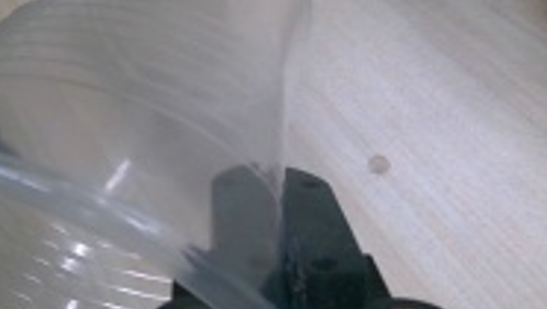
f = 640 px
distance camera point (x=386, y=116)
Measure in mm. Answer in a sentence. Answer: It's about 203 millimetres away.
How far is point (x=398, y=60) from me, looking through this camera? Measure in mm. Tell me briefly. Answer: Approximately 210 millimetres.
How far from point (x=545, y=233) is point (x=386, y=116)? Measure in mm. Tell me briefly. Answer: About 56 millimetres, straight-line.
